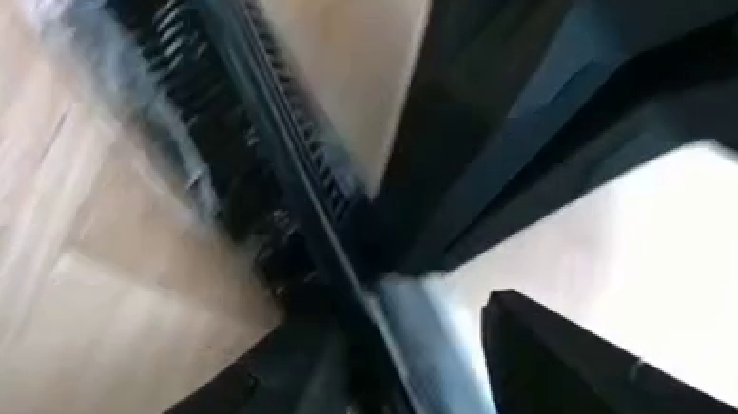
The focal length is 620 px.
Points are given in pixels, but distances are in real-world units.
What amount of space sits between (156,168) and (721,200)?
0.772 feet

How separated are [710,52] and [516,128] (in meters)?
0.037

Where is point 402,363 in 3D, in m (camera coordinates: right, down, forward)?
(0.006, 0.029, 0.116)

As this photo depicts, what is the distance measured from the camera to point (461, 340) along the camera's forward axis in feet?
0.445

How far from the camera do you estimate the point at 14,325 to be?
0.258 feet

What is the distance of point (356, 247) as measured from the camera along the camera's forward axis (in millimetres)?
112

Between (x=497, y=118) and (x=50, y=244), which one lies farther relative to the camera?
(x=497, y=118)

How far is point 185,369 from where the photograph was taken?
0.093m

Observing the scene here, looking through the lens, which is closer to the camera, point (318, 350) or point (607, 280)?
point (318, 350)

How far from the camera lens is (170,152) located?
94mm

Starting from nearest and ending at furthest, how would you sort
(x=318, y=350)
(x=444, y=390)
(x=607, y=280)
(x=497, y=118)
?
(x=318, y=350)
(x=497, y=118)
(x=444, y=390)
(x=607, y=280)

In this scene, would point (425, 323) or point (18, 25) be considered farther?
point (425, 323)

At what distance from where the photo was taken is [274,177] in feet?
0.339

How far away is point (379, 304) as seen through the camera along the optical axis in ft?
0.375

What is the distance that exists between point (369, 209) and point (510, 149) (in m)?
0.028

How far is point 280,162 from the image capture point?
0.100m

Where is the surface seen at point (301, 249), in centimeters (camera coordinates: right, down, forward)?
(-1.2, 0.7, 10.7)

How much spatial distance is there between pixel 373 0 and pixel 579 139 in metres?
0.052

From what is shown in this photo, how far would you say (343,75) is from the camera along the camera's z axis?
123 millimetres

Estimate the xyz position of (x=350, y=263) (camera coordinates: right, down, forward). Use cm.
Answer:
(-0.3, 1.0, 10.9)

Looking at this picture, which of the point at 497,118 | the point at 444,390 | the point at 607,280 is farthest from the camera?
the point at 607,280

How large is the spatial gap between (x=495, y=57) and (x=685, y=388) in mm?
57
